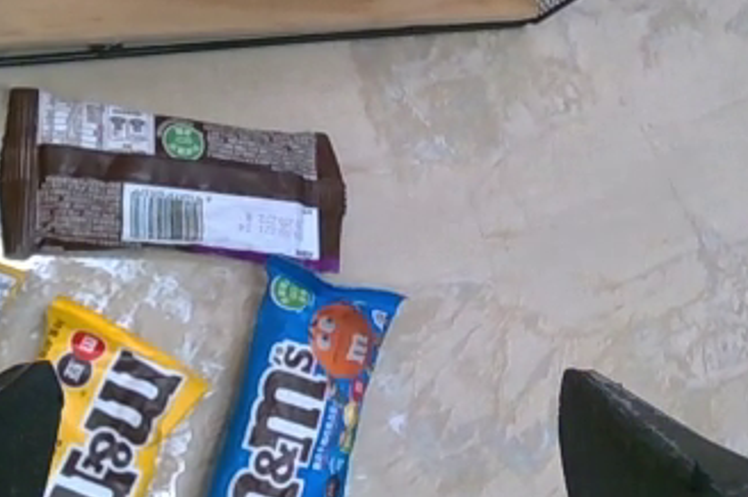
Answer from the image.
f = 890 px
Operator: If you tore the picture into two strips with a vertical tear separating the blue packet located at (x=277, y=493) from the brown packet located at (x=99, y=176), which strip would the blue packet located at (x=277, y=493) be on, the left or right strip?
Robot: Right.
Operator: Between the brown packet located at (x=99, y=176) and the image centre, which has the larger pixel x-coordinate, the centre or the object?
Robot: The centre.
Operator: If you swept your eyes down from the top edge of the picture, which of the brown packet located at (x=99, y=176) or the blue packet located at (x=277, y=493) would you come to first?
Robot: The brown packet.
